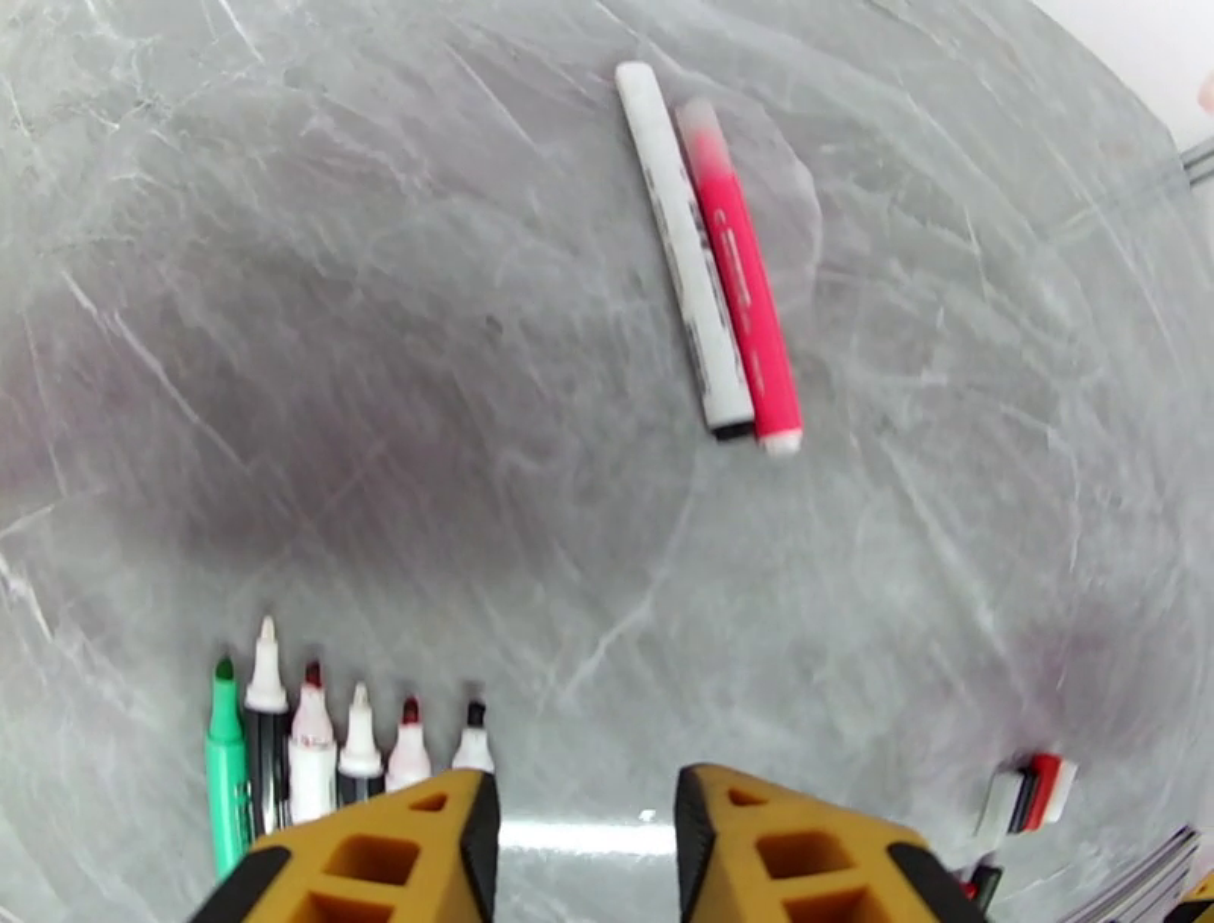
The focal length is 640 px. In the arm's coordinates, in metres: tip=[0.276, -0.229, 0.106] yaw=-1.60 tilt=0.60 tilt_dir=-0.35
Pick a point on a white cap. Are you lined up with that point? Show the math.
White cap: pixel (263, 694)
Going straight down, the gripper lands at: (527, 666)
Offset right in the picture ≈ -0.081 m
Offset up in the picture ≈ -0.009 m
Picture right, in the arm's axes = (cos(yaw), sin(yaw)) = (cos(-1.60), sin(-1.60)) = (-0.029, -1.000)
Picture up, in the arm's axes = (-sin(yaw), cos(yaw)) = (1.000, -0.029)
Move = offset right × picture right + offset up × picture up = -0.081 × (-0.029, -1.000) + (-0.009) × (1.000, -0.029) = (-0.007, 0.081) m
Target = tip + move = (0.276, -0.229) + (-0.007, 0.081) = (0.269, -0.148) m
Length of the move = √((-0.007)² + 0.081²) = 0.081 m
Lined up (within 0.02 m)? 0.081 ≥ 0.02, so no
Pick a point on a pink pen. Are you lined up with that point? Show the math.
Pink pen: pixel (730, 233)
Going straight down, the gripper lands at: (527, 666)
Offset right in the picture ≈ 0.064 m
Offset up in the picture ≈ 0.141 m
Picture right, in the arm's axes = (cos(yaw), sin(yaw)) = (cos(-1.60), sin(-1.60)) = (-0.029, -1.000)
Picture up, in the arm's axes = (-sin(yaw), cos(yaw)) = (1.000, -0.029)
Move = offset right × picture right + offset up × picture up = 0.064 × (-0.029, -1.000) + 0.141 × (1.000, -0.029) = (0.139, -0.068) m
Target = tip + move = (0.276, -0.229) + (0.139, -0.068) = (0.415, -0.297) m
Length of the move = √(0.139² + (-0.068)²) = 0.155 m
Lined up (within 0.02 m)? 0.155 ≥ 0.02, so no
